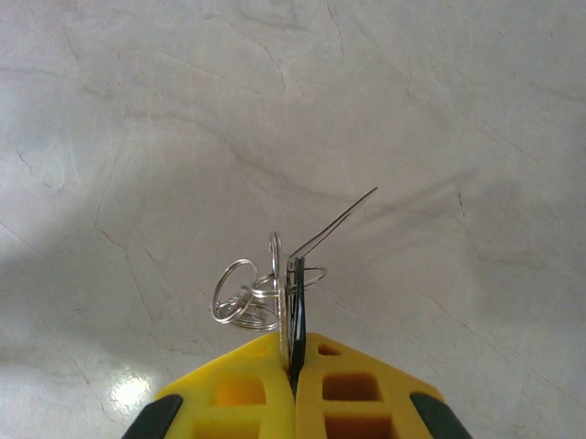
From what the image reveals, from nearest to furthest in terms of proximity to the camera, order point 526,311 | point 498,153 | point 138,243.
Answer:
point 526,311
point 498,153
point 138,243

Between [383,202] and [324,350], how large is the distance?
0.650 feet

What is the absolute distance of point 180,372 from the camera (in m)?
0.263

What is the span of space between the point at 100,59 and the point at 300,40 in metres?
0.180

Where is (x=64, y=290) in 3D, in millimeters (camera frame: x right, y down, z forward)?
(-179, 56, 285)

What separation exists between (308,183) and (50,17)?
29.4 centimetres

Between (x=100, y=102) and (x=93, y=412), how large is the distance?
251mm

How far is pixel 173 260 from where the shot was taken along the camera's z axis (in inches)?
10.97

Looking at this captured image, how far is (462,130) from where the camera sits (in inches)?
10.58

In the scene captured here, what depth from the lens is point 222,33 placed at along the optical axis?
0.309m

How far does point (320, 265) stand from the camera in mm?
264

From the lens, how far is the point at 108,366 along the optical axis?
0.887 feet

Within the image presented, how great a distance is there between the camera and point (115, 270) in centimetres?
28.3

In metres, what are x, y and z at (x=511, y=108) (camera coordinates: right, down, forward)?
(0.167, -0.084, 0.267)

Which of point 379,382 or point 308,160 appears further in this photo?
point 308,160

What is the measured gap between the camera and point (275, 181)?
279 millimetres

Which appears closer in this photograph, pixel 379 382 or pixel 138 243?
pixel 379 382
